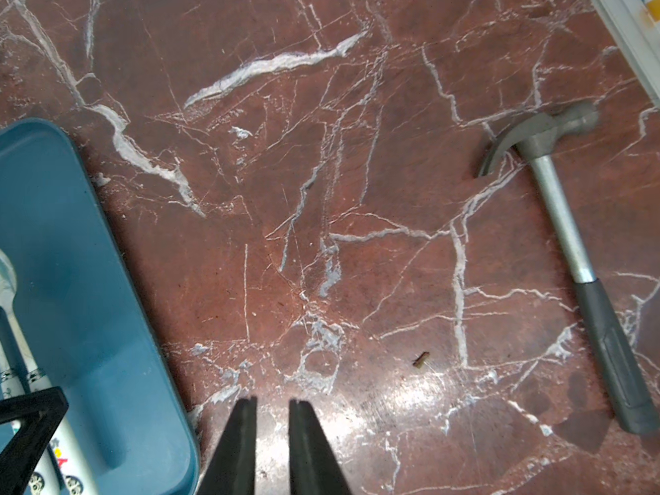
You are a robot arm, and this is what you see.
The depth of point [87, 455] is 0.210 meters.
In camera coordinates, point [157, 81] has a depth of 0.215 meters.
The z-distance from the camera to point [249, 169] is 0.220 meters.
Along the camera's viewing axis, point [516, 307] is 0.229 meters out.
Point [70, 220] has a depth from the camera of 0.208 meters.
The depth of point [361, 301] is 0.224 meters.
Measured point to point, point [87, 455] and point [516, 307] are 0.293 meters apart.
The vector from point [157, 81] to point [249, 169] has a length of 0.091 meters.
